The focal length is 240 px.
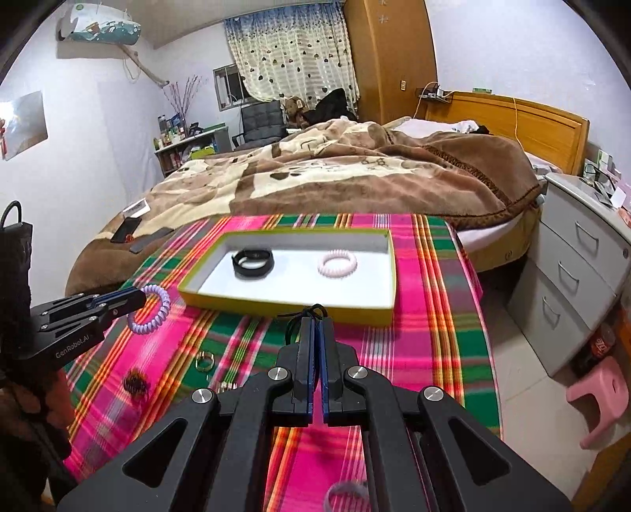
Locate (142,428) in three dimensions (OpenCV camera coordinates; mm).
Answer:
(-185, 177, 166)

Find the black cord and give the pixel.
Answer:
(304, 315)

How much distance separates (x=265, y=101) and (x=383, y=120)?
50.98 inches

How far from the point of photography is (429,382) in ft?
0.620

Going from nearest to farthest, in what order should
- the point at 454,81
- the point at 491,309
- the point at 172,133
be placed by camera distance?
the point at 491,309
the point at 454,81
the point at 172,133

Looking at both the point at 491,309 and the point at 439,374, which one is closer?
the point at 439,374

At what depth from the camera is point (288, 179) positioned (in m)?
0.839

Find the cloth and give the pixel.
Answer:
[414, 355]

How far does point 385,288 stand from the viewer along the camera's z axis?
297mm

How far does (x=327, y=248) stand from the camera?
0.378m

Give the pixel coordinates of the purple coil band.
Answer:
(152, 311)

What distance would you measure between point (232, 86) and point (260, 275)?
2.786 metres

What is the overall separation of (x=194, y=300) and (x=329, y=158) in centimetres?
94.5

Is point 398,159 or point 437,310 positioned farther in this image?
point 398,159

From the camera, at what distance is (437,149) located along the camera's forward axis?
832mm

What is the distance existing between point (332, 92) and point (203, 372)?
2758mm

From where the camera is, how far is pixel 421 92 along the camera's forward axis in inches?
58.28

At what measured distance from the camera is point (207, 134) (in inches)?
80.50

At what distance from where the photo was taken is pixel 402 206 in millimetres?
586

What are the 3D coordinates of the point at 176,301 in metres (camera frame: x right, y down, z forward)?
(-0.213, 0.057, 0.329)
